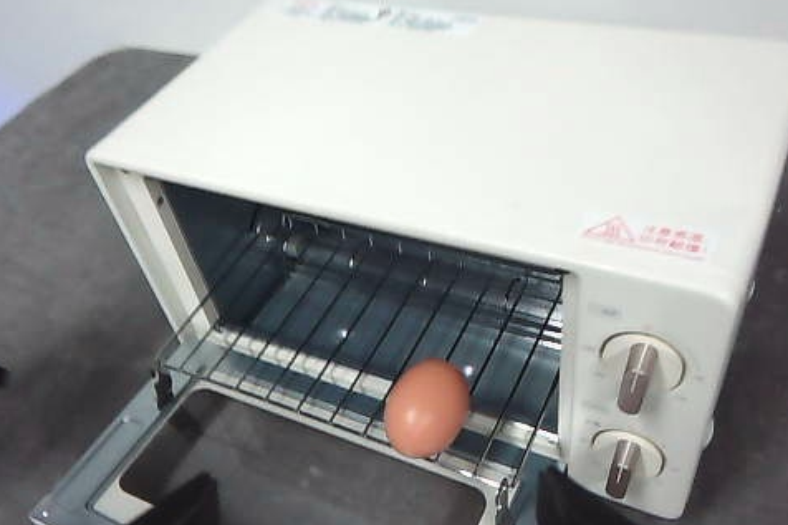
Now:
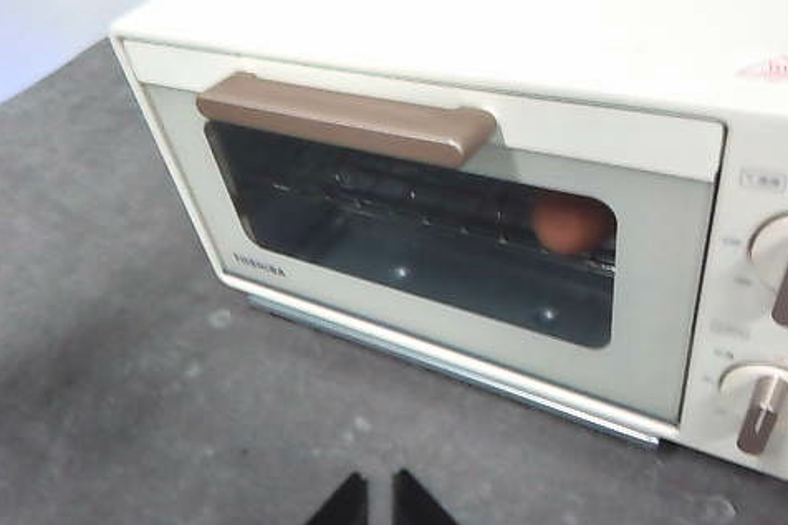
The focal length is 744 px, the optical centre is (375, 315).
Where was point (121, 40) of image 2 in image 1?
[97, 166]
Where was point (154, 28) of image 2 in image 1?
[127, 160]
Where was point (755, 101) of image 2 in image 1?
[595, 259]
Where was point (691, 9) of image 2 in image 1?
[556, 167]
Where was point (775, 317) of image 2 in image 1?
[620, 406]
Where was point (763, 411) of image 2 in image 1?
[621, 469]
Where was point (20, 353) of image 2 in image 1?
[3, 417]
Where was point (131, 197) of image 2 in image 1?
[92, 260]
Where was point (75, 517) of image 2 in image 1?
out of view
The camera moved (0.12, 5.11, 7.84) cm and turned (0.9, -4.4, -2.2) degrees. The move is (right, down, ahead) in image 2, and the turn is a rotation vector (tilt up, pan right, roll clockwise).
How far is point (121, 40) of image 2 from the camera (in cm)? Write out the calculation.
Match in image 1: (97, 166)
Lens distortion: small
Corrected for the turn = (97, 166) rotated by (-0.9, 4.4, 2.2) degrees = (167, 172)
Shift in y = 172 - 40 = 132 px
Pixels from centre = 172 - 315 = -143 px
Depth = (focal length · move down - pixels from centre · move ahead) / shift = (744 · 5.11 - (-143) · 7.84) / 132 = (3801.84 - (-1121.12)) / 132 = 4922.96 / 132 = 37.3 cm
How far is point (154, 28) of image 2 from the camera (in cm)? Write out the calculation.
Match in image 1: (127, 160)
Lens distortion: small
Corrected for the turn = (127, 160) rotated by (-0.9, 4.4, 2.2) degrees = (195, 167)
Shift in y = 167 - 28 = 139 px
Pixels from centre = 167 - 315 = -148 px
Depth = (focal length · move down - pixels from centre · move ahead) / shift = (744 · 5.11 - (-148) · 7.84) / 139 = (3801.84 - (-1160.32)) / 139 = 4962.16 / 139 = 35.7 cm
